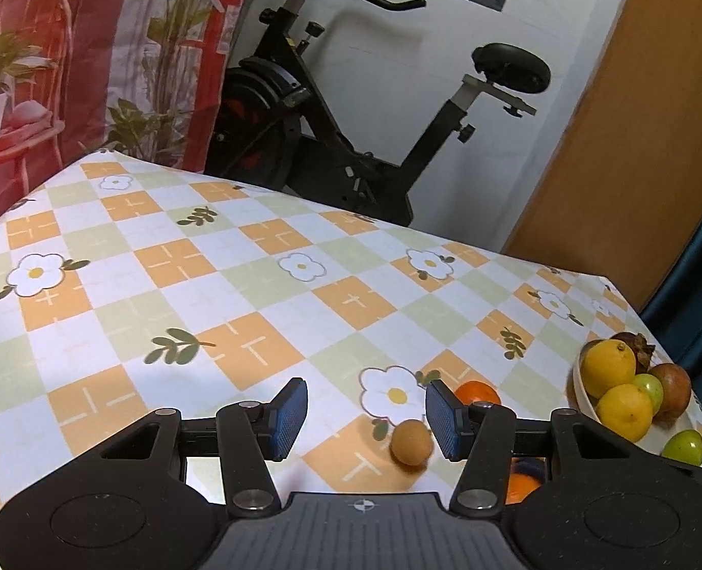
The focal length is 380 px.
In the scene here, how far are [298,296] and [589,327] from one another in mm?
351

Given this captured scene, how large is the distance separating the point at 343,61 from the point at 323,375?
121.3 cm

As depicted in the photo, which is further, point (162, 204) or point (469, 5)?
point (469, 5)

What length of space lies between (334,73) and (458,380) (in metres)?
1.200

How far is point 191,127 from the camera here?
2.914 feet

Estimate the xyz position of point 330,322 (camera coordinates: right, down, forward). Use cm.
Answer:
(-1.5, 2.7, 27.8)

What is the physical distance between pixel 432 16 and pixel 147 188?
109.5cm

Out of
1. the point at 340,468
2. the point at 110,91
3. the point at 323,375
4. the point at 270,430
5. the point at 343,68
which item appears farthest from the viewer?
the point at 343,68

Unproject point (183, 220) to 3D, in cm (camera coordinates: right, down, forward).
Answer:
(-15.4, -5.9, 32.3)

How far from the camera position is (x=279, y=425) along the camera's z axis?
9.8 centimetres

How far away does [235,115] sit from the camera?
101.4cm

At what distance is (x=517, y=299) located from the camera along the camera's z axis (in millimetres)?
397

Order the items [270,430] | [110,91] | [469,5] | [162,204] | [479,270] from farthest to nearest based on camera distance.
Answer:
[469,5] > [110,91] > [479,270] > [162,204] > [270,430]

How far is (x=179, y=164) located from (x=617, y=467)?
1.079m

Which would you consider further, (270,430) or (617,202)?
(617,202)

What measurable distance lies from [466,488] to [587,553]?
0.087 ft

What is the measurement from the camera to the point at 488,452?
0.073m

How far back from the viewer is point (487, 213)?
1178 millimetres

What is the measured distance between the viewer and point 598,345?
278 millimetres

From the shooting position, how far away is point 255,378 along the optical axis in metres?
0.217

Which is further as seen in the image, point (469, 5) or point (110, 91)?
point (469, 5)

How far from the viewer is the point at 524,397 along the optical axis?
27.0cm

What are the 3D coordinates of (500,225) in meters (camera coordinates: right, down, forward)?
(0.483, -0.195, 1.164)
